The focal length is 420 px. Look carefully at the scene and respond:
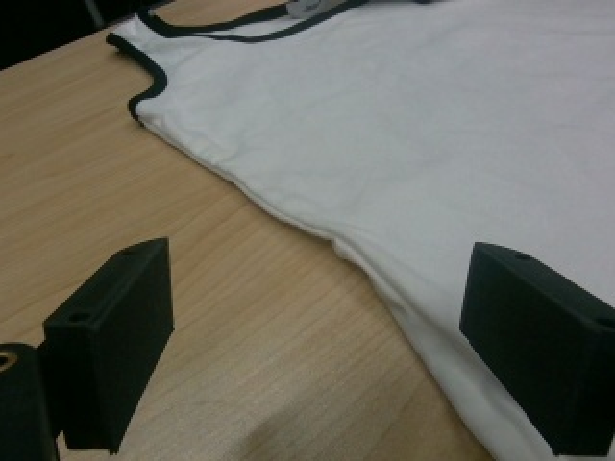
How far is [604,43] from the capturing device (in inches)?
8.96

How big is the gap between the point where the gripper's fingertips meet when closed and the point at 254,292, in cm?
4.6

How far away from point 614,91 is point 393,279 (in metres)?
0.146

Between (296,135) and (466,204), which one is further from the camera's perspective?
(296,135)

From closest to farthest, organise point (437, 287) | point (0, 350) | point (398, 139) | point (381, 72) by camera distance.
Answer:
point (0, 350) < point (437, 287) < point (398, 139) < point (381, 72)

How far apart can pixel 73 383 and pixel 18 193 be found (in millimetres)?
213

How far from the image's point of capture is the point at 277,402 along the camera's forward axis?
0.402 ft

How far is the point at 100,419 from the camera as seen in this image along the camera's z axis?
0.064 meters

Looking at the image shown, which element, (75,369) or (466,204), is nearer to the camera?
(75,369)

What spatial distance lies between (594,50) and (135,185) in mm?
246

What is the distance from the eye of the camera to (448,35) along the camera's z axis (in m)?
0.263

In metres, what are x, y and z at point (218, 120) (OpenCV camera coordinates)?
(-0.052, -0.064, 0.240)

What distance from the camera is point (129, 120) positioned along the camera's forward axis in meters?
0.265

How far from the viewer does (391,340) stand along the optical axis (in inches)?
5.16

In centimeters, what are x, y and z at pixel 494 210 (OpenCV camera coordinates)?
(6.9, -0.7, 15.9)

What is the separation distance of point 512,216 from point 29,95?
1.193 feet

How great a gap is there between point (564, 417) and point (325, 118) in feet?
0.587

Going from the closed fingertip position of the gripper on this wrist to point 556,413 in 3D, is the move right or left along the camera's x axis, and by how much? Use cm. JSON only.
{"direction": "right", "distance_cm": 4.0}

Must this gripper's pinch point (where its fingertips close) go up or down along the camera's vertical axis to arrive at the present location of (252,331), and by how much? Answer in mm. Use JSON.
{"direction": "down", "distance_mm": 27}

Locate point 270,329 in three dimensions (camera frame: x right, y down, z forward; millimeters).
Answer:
(-13, 33, 140)

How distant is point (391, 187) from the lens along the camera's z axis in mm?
175

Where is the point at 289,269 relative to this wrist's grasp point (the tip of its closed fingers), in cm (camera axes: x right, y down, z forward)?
(-0.8, 0.7, 4.3)

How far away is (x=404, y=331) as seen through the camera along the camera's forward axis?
0.133 metres

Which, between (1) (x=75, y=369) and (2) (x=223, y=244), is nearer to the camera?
(1) (x=75, y=369)

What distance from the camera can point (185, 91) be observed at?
270 millimetres

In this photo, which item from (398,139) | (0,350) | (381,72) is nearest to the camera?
(0,350)

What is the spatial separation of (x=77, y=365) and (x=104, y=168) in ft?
0.633
